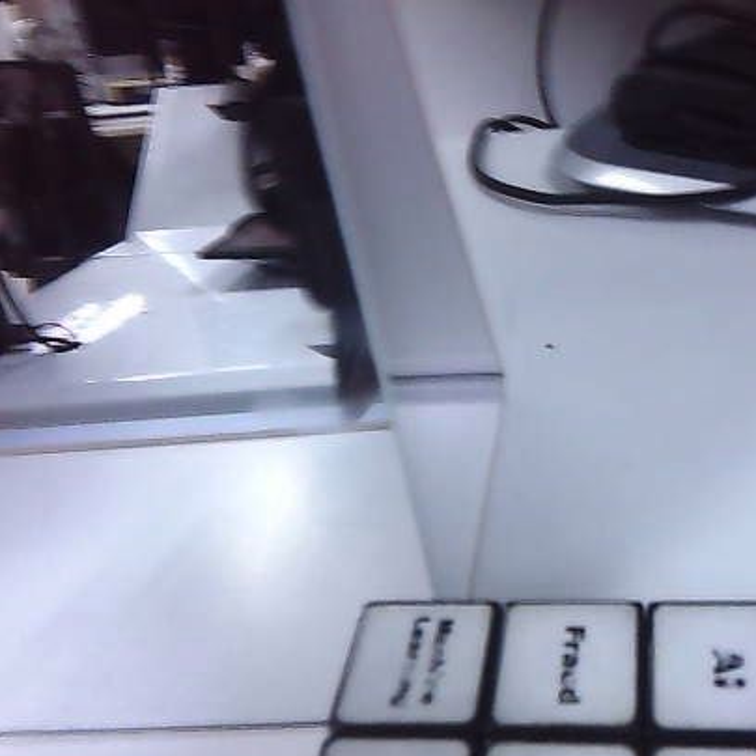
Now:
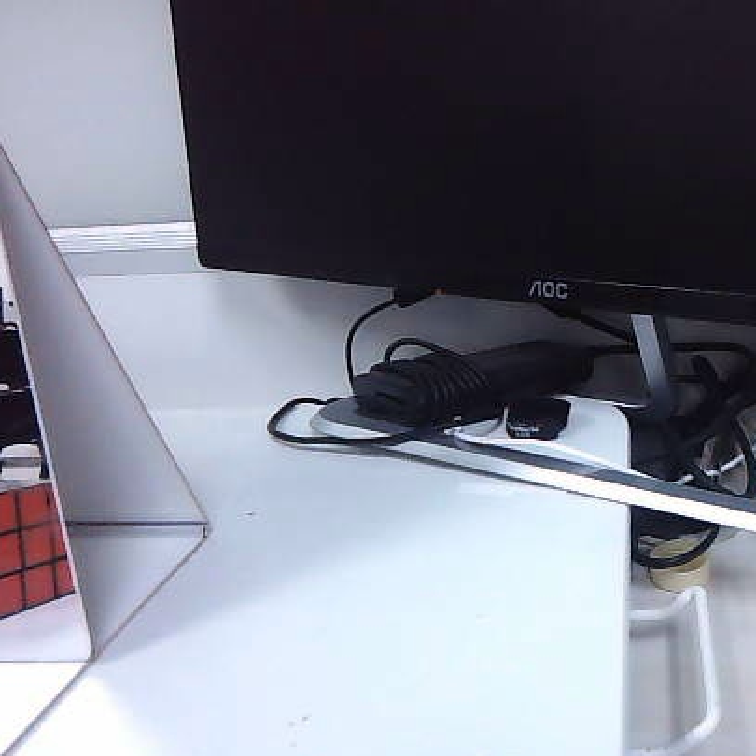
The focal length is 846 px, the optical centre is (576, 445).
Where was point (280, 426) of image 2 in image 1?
[492, 171]
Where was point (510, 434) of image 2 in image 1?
out of view
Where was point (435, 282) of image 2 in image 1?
out of view
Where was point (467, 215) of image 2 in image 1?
out of view
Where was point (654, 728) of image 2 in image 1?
out of view
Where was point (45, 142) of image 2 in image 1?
out of view
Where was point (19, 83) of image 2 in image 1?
out of view
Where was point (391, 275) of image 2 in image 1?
out of view
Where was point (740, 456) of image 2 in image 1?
out of view
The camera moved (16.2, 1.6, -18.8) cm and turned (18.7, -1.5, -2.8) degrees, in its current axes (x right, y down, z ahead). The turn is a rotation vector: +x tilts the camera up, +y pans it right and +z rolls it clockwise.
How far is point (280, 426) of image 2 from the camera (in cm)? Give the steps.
In image 1: (492, 171)
Lens distortion: small
Without the rotation = (492, 171) rotated by (-18.7, 1.5, 2.8) degrees = (524, 453)
Parallax in x = 524 - 280 = 244 px
Pixels from centre = 524 - 576 = -52 px
Depth = (focal length * move right - pixels from centre * move ahead) / parallax = (846 * 16.2 - (-52) * (-18.8)) / 244 = (13705.2 - 977.6) / 244 = 12727.6 / 244 = 52.2 cm
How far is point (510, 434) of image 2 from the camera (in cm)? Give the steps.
In image 1: out of view, so can't triangulate
Estimated depth: about 48.8 cm
